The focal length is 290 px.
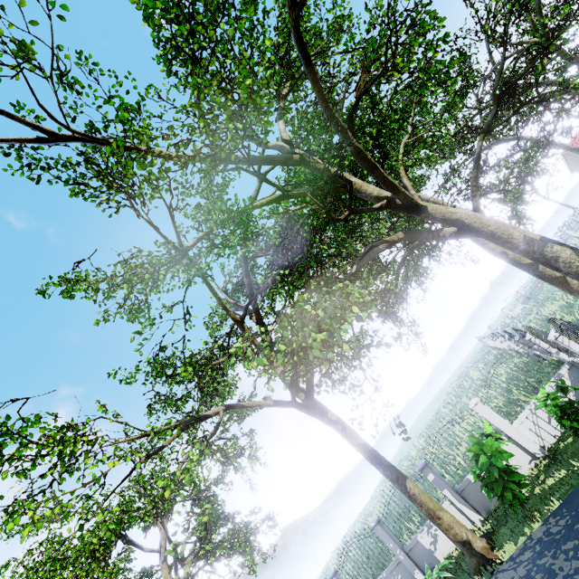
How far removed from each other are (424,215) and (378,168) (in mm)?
1843

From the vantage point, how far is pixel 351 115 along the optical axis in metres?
7.70

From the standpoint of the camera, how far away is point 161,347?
807cm

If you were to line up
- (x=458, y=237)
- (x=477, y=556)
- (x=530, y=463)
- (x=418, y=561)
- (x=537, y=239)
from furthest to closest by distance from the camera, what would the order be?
(x=418, y=561)
(x=530, y=463)
(x=477, y=556)
(x=458, y=237)
(x=537, y=239)

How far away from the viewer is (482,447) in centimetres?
866

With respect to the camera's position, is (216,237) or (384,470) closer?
(216,237)

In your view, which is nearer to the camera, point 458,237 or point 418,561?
point 458,237

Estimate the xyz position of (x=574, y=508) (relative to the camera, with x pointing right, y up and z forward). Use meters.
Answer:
(7.07, -5.44, 7.18)

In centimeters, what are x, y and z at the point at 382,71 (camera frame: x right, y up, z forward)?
(247, 579, 771)

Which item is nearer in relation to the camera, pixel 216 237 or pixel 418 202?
pixel 418 202

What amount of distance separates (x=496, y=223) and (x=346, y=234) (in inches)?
473

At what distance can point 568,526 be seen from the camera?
22.9ft

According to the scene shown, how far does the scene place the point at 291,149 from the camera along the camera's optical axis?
9.79 meters

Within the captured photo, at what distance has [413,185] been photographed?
20.5m

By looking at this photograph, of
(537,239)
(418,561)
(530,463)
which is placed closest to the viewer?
(537,239)

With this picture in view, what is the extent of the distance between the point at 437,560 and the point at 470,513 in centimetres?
236

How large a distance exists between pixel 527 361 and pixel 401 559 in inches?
509

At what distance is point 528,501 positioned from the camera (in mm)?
8891

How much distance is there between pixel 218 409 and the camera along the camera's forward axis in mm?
10070

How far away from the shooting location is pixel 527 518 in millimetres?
8445

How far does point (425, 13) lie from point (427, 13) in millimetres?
47

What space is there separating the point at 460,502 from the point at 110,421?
492 inches

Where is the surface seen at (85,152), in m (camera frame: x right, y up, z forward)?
(-6.55, 4.40, 9.30)
